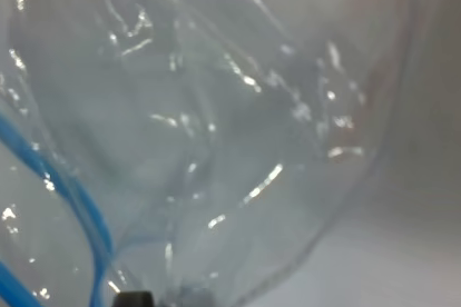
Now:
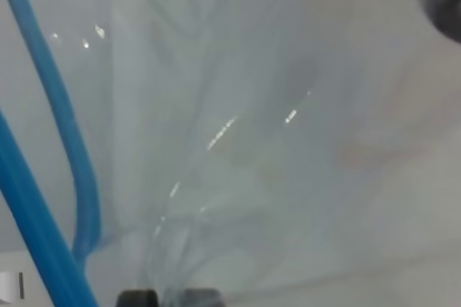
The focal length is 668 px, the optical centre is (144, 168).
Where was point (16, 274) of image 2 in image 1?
out of view
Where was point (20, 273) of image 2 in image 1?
out of view
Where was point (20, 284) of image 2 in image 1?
out of view
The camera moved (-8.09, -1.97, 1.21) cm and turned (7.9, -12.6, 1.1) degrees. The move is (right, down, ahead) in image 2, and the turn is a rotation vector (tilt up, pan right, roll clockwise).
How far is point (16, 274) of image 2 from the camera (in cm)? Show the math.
Same point in image 1: out of view, so can't triangulate
Depth ≈ 149.7 cm
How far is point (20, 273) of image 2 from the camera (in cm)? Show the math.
Same point in image 1: out of view, so can't triangulate
Depth ≈ 149.7 cm
